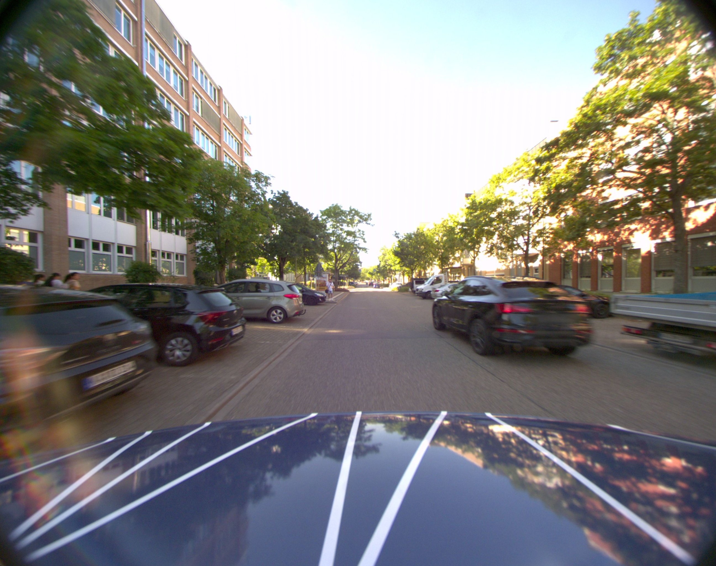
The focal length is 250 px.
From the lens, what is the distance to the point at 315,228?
957 inches

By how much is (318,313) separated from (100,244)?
1595cm

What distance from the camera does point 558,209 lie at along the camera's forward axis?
12771 millimetres

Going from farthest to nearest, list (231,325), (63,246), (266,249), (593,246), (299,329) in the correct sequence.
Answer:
(266,249)
(593,246)
(63,246)
(299,329)
(231,325)

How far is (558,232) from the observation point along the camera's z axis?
17.5 m

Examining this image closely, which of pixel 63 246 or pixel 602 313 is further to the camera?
pixel 63 246

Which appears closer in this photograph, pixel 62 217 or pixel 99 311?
pixel 99 311

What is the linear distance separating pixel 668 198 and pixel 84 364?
2191 centimetres

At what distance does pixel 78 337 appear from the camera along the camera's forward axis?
8.19ft

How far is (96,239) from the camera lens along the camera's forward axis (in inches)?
638

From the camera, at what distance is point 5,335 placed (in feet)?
6.86

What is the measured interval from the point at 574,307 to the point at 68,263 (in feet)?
73.6

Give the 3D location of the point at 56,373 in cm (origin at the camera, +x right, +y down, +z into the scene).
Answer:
(-263, 76, 219)

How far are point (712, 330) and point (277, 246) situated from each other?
76.9 ft

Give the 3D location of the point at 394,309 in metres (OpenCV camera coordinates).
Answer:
(2.02, 1.33, 14.35)

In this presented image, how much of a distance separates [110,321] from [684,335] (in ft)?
30.0

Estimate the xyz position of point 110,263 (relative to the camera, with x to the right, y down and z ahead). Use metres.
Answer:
(-17.12, -1.55, 17.32)

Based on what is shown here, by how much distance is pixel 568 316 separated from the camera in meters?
3.56

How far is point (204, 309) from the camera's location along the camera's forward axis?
185 inches

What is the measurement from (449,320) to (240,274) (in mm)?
22197

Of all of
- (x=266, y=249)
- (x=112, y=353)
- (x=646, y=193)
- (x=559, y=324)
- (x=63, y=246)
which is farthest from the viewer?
(x=266, y=249)

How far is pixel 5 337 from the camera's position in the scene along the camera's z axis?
6.86ft

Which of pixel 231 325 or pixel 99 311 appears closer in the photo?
pixel 99 311
